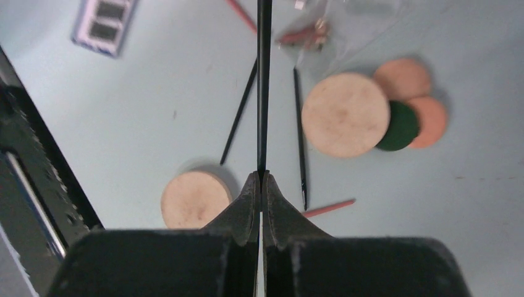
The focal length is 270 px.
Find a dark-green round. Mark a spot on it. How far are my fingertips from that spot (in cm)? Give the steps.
Where the fingertips would meet: pixel (261, 178), depth ~ 14.9 cm
Dark-green round: pixel (403, 129), depth ~ 26.6 cm
Forward = object depth - fingertip depth = 26.6 - 14.9 = 11.7 cm
Right of the fingertips ~ 14.1 cm
Down from the fingertips ~ -3.6 cm
Total distance = sqrt(forward**2 + right**2 + down**2) = sqrt(11.7**2 + 14.1**2 + (-3.6)**2) = 18.7 cm
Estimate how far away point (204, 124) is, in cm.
32.6
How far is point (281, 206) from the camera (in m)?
0.095
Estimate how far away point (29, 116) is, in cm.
37.7
